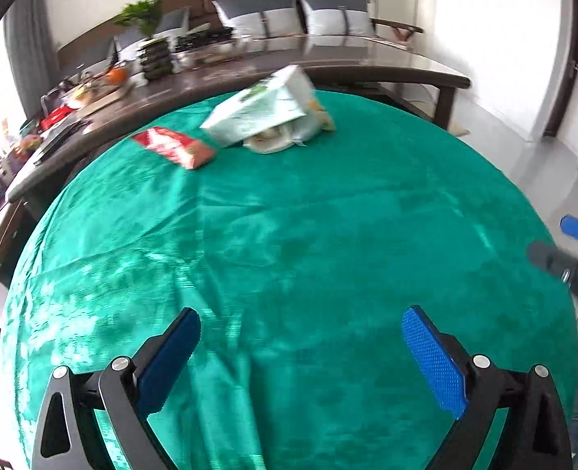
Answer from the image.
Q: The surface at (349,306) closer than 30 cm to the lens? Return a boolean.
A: true
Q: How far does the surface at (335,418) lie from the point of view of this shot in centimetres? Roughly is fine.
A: About 10 cm from the camera.
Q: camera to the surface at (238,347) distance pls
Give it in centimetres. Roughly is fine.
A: About 13 cm from the camera.
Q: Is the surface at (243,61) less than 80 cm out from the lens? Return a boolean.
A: true
